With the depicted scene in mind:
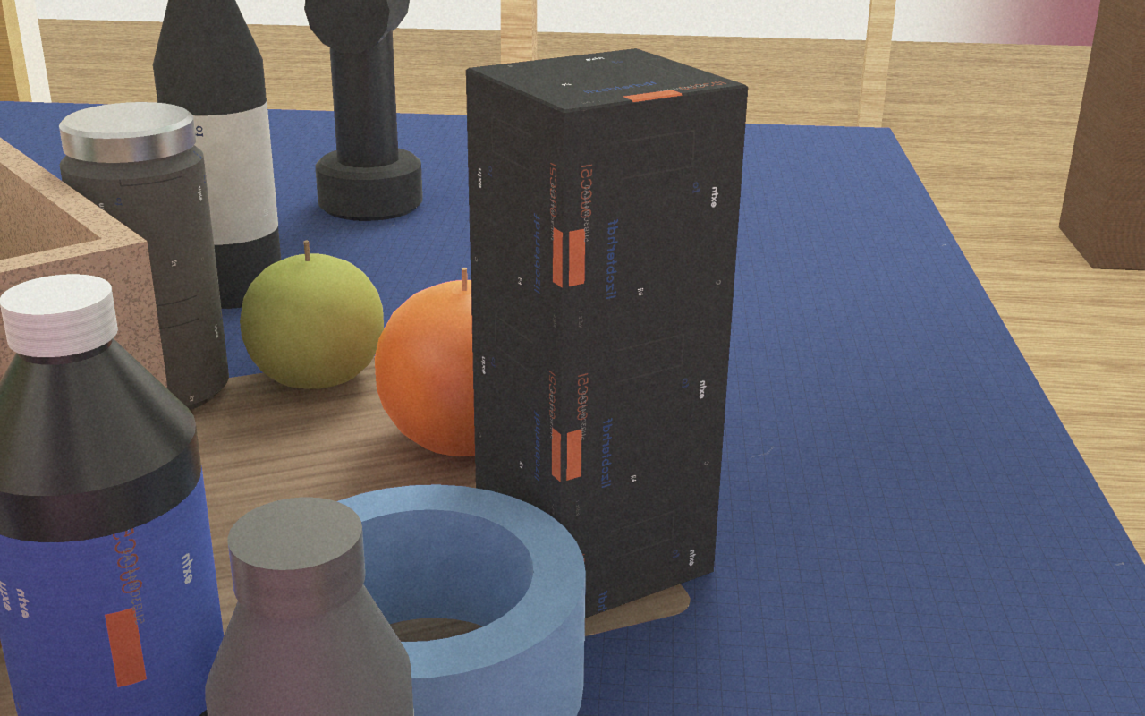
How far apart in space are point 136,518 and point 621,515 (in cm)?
17.7

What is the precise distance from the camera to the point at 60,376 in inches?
14.10

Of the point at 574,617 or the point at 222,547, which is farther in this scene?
the point at 222,547

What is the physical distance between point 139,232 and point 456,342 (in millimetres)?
158

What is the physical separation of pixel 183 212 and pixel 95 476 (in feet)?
0.836

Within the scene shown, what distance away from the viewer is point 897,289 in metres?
0.785

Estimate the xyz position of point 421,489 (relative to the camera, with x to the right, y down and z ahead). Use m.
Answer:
(-0.056, 0.049, 0.472)

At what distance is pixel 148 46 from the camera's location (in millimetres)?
4543

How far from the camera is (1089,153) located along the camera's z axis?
2694mm

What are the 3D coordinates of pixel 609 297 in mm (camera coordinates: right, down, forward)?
(13, -20, 428)

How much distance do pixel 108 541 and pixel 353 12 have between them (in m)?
0.543

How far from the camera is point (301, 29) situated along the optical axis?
4.870 m

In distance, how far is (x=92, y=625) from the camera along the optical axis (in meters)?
0.373

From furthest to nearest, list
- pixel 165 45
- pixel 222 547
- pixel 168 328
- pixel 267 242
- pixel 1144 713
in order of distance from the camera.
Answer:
pixel 267 242, pixel 165 45, pixel 168 328, pixel 222 547, pixel 1144 713

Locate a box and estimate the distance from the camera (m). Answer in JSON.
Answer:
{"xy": [606, 302], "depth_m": 0.428}

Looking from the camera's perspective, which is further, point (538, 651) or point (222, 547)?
point (222, 547)

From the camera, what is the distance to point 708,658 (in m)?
0.461

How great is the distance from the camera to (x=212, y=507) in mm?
549
